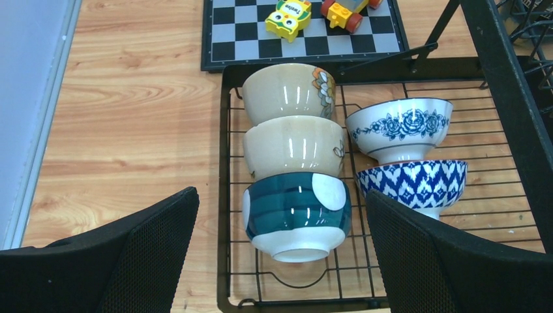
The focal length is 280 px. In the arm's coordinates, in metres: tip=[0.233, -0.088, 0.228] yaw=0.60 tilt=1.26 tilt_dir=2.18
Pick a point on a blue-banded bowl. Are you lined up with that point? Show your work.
Blue-banded bowl: pixel (296, 203)
Going straight down, the gripper lands at: (281, 226)
Offset right in the picture ≈ 0.012 m
Offset up in the picture ≈ 0.020 m
Picture right, in the arm's axes = (cos(yaw), sin(yaw)) = (cos(0.60), sin(0.60)) = (0.825, 0.565)
Picture up, in the arm's axes = (-sin(yaw), cos(yaw)) = (-0.565, 0.825)
Move = offset right * picture right + offset up * picture up = 0.012 * (0.825, 0.565) + 0.020 * (-0.565, 0.825) = (-0.001, 0.023) m
Target = tip + move = (0.233, -0.088) + (-0.001, 0.023) = (0.232, -0.065) m
Distance to move = sqrt((-0.001)^2 + 0.023^2) = 0.023 m
Lined up (within 0.02 m)? 0.023 >= 0.02, so no
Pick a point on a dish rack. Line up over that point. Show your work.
Dish rack: pixel (496, 83)
Going straight down, the gripper lands at: (281, 226)
Offset right in the picture ≈ 0.115 m
Offset up in the picture ≈ 0.058 m
Picture right, in the arm's axes = (cos(yaw), sin(yaw)) = (cos(0.60), sin(0.60)) = (0.825, 0.565)
Picture up, in the arm's axes = (-sin(yaw), cos(yaw)) = (-0.565, 0.825)
Move = offset right * picture right + offset up * picture up = 0.115 * (0.825, 0.565) + 0.058 * (-0.565, 0.825) = (0.062, 0.113) m
Target = tip + move = (0.233, -0.088) + (0.062, 0.113) = (0.295, 0.025) m
Distance to move = sqrt(0.062^2 + 0.113^2) = 0.129 m
Lined up before moving (within 0.02 m)? 0.129 >= 0.02, so no
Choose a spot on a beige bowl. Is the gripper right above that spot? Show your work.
Beige bowl: pixel (294, 143)
Going straight down, the gripper lands at: (281, 226)
Offset right in the picture ≈ 0.011 m
Offset up in the picture ≈ 0.078 m
Picture right, in the arm's axes = (cos(yaw), sin(yaw)) = (cos(0.60), sin(0.60)) = (0.825, 0.565)
Picture up, in the arm's axes = (-sin(yaw), cos(yaw)) = (-0.565, 0.825)
Move = offset right * picture right + offset up * picture up = 0.011 * (0.825, 0.565) + 0.078 * (-0.565, 0.825) = (-0.035, 0.071) m
Target = tip + move = (0.233, -0.088) + (-0.035, 0.071) = (0.198, -0.017) m
Distance to move = sqrt((-0.035)^2 + 0.071^2) = 0.079 m
Lined up (within 0.02 m)? 0.079 >= 0.02, so no
